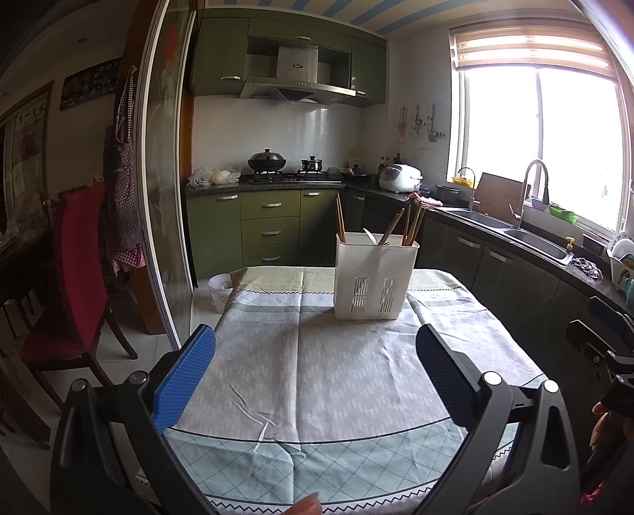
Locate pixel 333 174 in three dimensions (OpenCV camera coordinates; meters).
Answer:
(0.179, -0.835, 2.293)

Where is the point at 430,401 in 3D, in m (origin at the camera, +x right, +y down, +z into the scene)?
(0.165, 0.202, 0.276)

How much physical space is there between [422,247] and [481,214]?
0.489m

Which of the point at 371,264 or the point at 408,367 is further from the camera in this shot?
the point at 371,264

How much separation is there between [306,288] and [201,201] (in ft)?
4.457

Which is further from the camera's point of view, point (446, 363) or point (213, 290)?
point (213, 290)

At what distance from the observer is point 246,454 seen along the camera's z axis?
0.202 meters

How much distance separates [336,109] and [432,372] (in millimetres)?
2644

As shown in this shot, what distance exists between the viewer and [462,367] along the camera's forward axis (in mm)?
70

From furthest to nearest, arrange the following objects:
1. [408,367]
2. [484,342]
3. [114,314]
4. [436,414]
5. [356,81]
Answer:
[356,81], [114,314], [484,342], [408,367], [436,414]

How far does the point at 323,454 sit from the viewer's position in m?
0.213

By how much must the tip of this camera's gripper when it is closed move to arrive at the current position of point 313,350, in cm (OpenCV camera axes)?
(-0.2, 11.4, 25.1)

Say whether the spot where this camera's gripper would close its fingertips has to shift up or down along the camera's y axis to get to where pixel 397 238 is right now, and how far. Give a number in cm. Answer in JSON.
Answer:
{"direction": "up", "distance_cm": 7.5}

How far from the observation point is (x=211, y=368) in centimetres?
32.3

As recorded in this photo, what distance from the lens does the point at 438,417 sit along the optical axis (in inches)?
9.81

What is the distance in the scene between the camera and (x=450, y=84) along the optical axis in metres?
1.308

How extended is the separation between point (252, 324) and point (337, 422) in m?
0.242

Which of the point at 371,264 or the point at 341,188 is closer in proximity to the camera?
the point at 371,264

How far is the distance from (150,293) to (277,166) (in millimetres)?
1351

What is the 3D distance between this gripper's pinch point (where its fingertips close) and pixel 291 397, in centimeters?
22.4

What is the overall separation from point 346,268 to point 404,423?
0.263 m

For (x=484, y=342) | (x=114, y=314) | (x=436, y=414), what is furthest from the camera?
(x=114, y=314)

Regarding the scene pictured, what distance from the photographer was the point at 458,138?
58.94 inches

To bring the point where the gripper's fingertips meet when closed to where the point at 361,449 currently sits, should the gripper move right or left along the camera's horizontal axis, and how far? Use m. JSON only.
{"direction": "right", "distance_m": 0.055}

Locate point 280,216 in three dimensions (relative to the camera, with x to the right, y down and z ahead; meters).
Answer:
(-0.266, -0.332, 1.852)

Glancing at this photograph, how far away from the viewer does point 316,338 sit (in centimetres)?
40.8

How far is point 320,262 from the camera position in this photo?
2.176 meters
